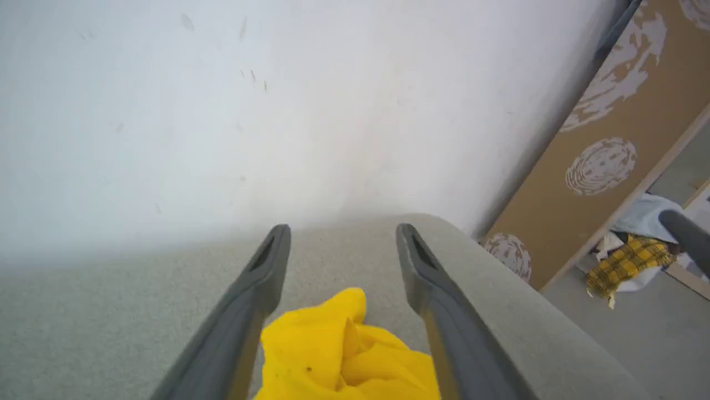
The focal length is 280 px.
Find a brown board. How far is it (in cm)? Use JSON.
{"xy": [528, 242], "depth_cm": 83.3}
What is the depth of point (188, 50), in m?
0.325
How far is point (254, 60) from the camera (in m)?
0.361
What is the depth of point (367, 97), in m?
0.461
